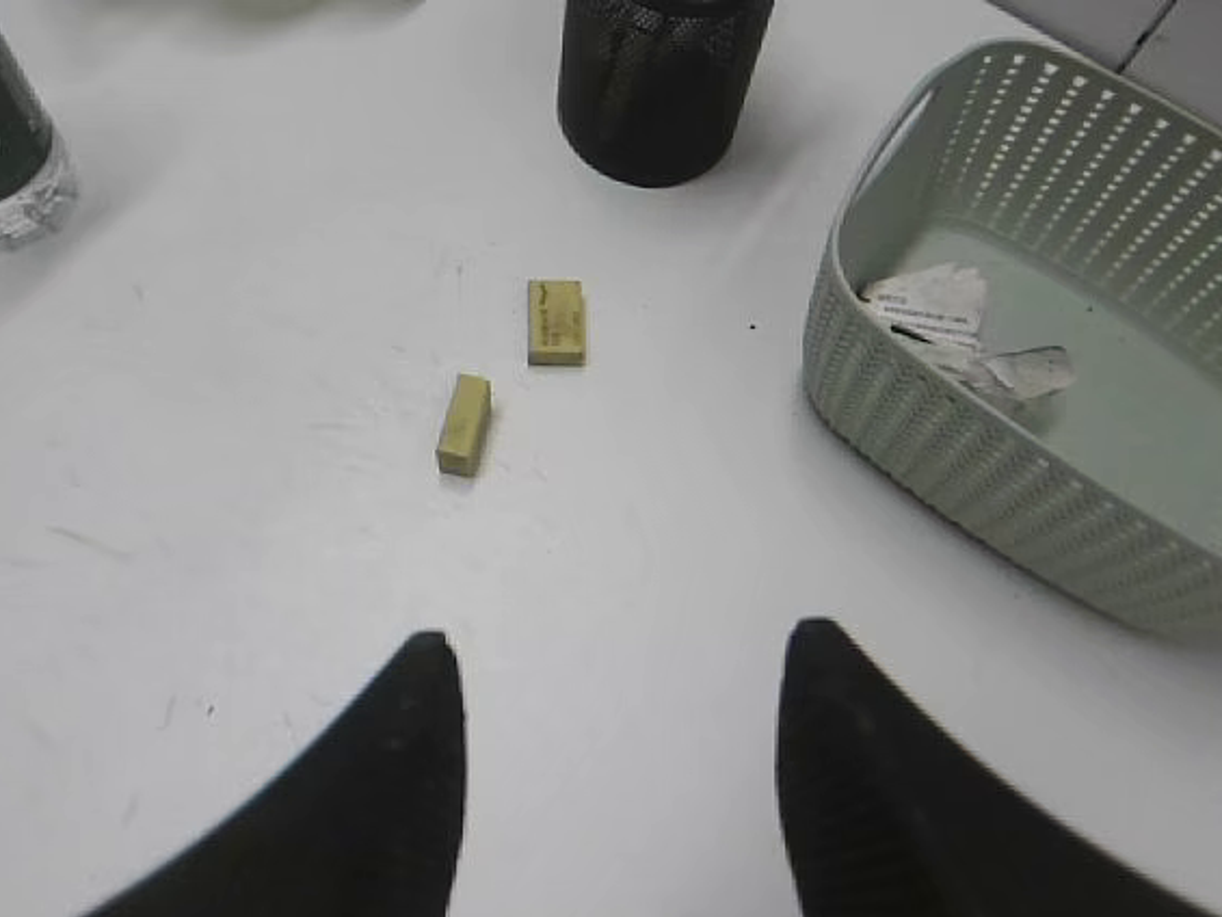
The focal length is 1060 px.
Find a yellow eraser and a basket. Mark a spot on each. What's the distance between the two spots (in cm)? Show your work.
Yellow eraser: at (468, 416), depth ≈ 37.5 cm
Basket: at (1136, 243), depth ≈ 42.4 cm
Difference across the image ≈ 26.7 cm
Depth difference = 42.4 - 37.5 = 4.9 cm
Straight-line distance = √(difference across the image² + depth difference²) = √(26.7² + 4.9²) = 27.1 cm
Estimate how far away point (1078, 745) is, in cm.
37.7
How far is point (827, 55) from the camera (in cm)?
48.8
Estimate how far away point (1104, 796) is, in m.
0.371
